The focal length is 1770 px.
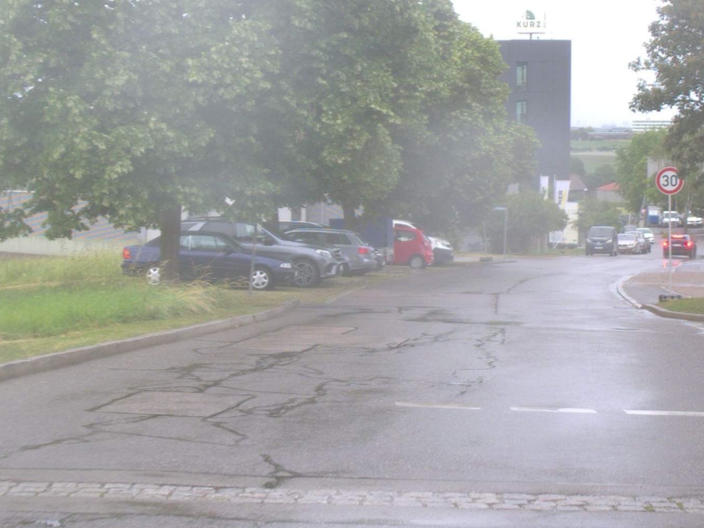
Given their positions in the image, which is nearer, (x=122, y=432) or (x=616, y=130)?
(x=122, y=432)

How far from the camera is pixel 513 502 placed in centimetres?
1024

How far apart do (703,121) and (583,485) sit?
73.1 feet

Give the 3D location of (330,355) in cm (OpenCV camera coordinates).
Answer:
(-24, 102, 2002)

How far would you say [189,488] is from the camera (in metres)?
10.2

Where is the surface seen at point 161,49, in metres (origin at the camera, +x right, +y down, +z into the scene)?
(-3.17, -3.54, 29.37)

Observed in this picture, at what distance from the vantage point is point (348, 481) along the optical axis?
10.9 metres

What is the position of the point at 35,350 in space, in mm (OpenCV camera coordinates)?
(-3279, 895, 18287)

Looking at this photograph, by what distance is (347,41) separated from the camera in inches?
1216

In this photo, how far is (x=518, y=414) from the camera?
49.1ft

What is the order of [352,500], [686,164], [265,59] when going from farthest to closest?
1. [686,164]
2. [265,59]
3. [352,500]

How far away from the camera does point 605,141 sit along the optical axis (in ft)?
128

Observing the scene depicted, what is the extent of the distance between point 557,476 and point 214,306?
16065 millimetres

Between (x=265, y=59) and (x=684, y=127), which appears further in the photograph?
(x=684, y=127)

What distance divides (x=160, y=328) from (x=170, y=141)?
6620 mm

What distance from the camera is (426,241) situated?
2569 inches

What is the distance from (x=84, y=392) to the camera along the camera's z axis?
15.3 metres

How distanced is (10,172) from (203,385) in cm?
1372

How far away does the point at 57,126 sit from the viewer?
30.1 meters

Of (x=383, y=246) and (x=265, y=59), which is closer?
(x=265, y=59)

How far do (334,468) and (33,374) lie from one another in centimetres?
580

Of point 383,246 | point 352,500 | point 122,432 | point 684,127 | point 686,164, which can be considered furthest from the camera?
point 383,246

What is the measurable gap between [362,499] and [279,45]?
20.5m
